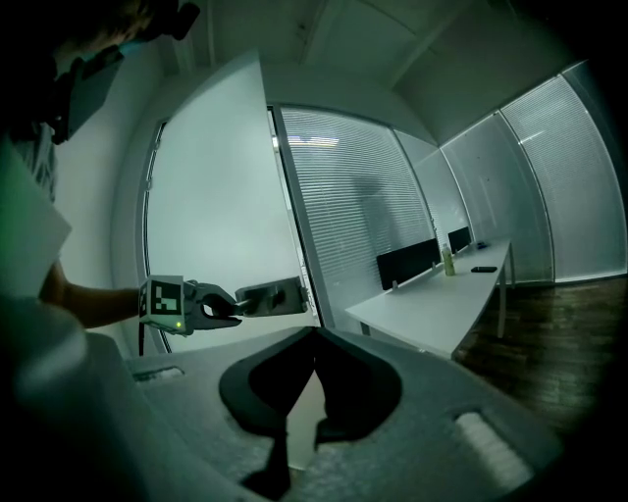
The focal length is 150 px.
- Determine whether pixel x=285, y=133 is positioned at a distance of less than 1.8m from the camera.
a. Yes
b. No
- a
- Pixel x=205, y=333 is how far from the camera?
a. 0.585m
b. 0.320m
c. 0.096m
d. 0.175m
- a
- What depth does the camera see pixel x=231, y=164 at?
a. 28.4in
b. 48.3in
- a
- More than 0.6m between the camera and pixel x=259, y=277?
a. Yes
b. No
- a
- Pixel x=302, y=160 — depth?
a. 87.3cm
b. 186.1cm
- a
